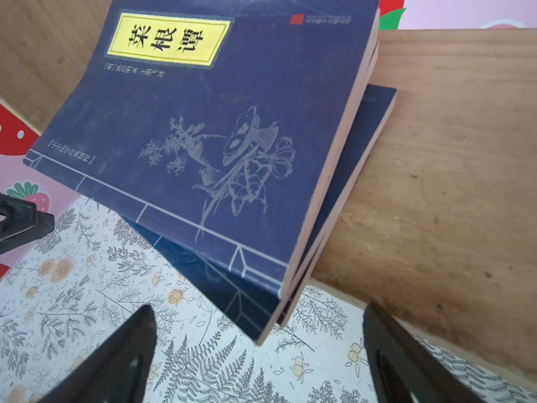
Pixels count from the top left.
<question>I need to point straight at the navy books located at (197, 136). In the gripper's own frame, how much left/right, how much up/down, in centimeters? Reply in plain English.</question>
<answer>Aligning the claw with the navy books located at (197, 136) in the gripper's own frame takes 3.0 centimeters left and 5.3 centimeters up.</answer>
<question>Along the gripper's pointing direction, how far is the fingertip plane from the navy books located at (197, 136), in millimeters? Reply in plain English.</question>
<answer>Depth-wise, along the approach, the navy books located at (197, 136) lies in front of the fingers by 50 millimeters.</answer>
